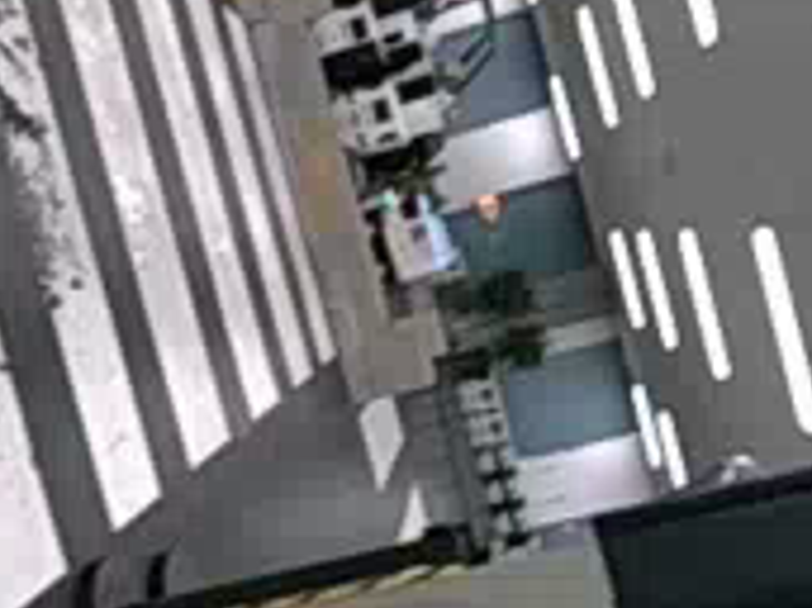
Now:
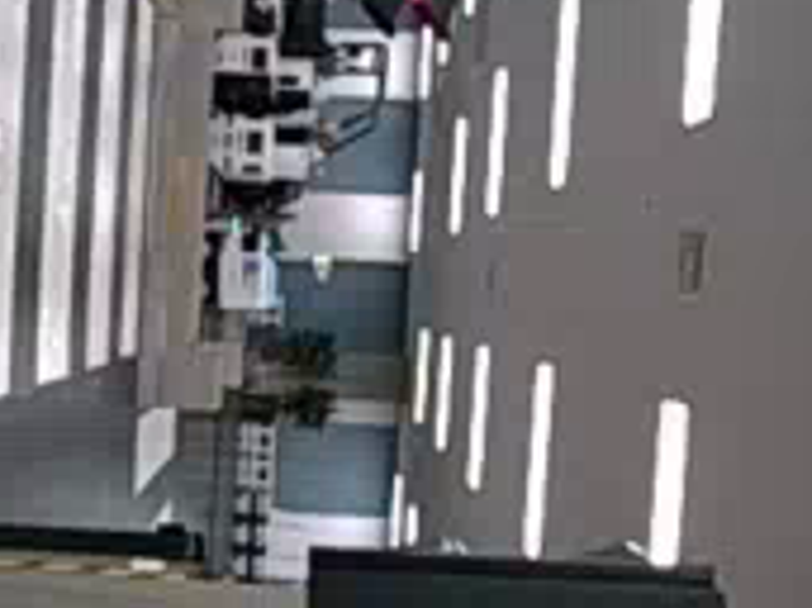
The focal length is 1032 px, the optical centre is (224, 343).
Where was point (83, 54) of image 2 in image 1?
[192, 90]
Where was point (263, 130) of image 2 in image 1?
[386, 95]
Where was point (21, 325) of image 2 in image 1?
[220, 367]
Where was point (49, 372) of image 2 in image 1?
[261, 403]
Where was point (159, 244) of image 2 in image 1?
[322, 243]
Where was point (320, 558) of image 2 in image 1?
[605, 524]
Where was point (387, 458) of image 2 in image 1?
[617, 373]
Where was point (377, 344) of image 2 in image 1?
[568, 263]
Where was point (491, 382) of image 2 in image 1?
[706, 264]
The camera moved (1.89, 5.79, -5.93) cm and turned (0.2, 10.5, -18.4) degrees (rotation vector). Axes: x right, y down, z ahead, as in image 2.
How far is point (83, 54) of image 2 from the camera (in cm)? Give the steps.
Match in image 1: (192, 90)
Lens distortion: small
Without the rotation = (192, 90) rotated by (-0.2, -10.5, 18.4) degrees = (86, 62)
Parallax in y = 62 - 54 = 8 px, too small to triangulate
Estimated depth ≈ 472.5 cm
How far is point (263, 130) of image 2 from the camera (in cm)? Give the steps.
Match in image 1: (386, 95)
Lens distortion: small
Without the rotation = (386, 95) rotated by (-0.2, -10.5, 18.4) degrees = (267, 136)
Parallax in y = 136 - 130 = 6 px, too small to triangulate
Estimated depth ≈ 959.9 cm
